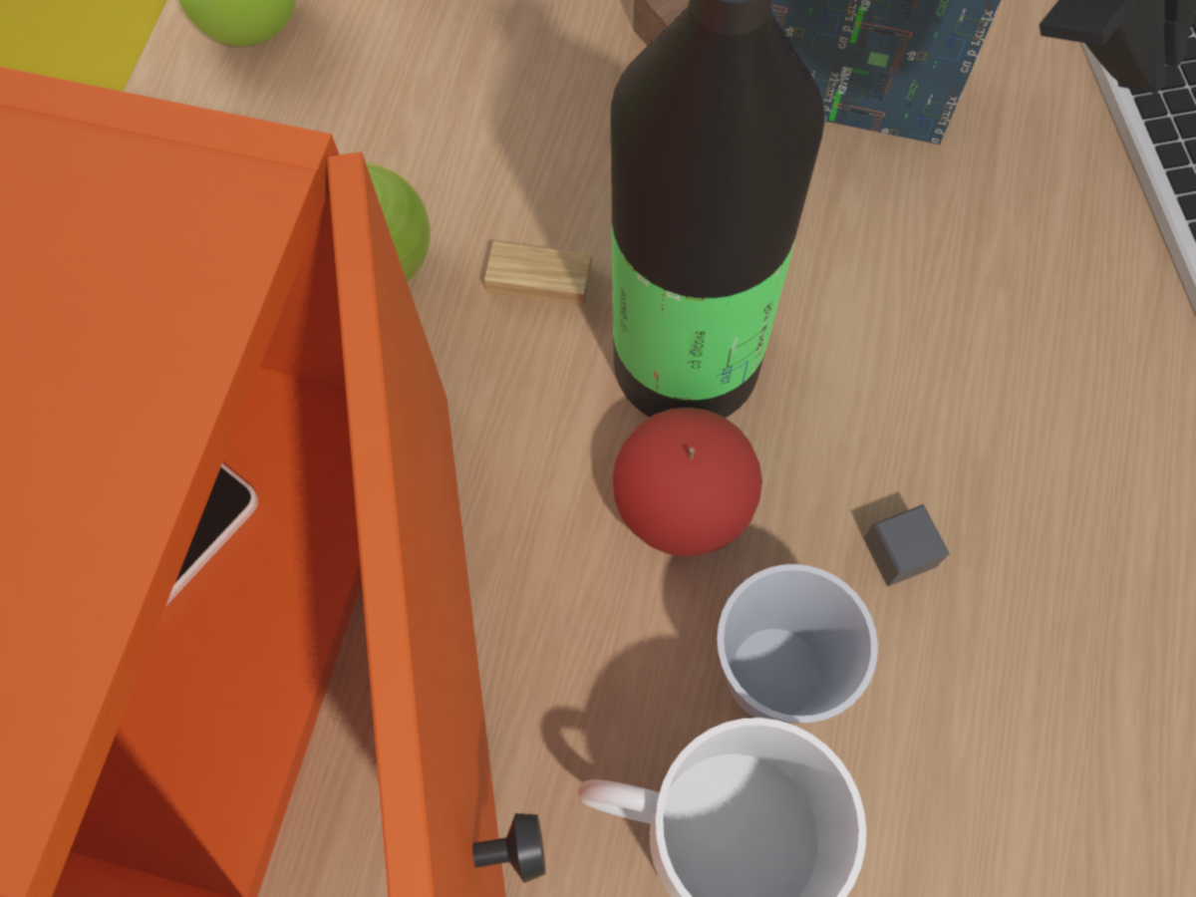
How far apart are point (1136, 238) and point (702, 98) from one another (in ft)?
1.34

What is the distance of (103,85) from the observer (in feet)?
5.02

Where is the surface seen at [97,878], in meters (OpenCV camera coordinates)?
(-0.211, 0.181, 0.484)

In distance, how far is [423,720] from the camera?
388 mm

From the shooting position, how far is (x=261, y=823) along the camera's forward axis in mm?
580

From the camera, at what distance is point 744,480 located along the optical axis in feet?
1.95

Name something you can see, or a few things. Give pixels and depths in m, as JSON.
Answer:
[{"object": "mug", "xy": [748, 815], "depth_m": 0.590}, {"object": "cup", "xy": [796, 644], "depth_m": 0.621}]

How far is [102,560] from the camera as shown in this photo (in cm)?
39.5

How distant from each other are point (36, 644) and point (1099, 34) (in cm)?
40.5

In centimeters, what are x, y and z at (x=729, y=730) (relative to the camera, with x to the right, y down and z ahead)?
(5.7, 12.3, 50.3)

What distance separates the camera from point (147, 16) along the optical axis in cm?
157.1

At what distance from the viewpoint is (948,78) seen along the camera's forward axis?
685mm

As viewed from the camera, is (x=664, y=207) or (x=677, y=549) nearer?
(x=664, y=207)

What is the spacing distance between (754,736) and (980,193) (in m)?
0.39

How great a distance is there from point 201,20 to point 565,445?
1.200ft

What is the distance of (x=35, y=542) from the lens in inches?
15.66

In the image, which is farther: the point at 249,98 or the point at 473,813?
the point at 249,98

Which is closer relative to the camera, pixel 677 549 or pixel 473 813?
pixel 473 813
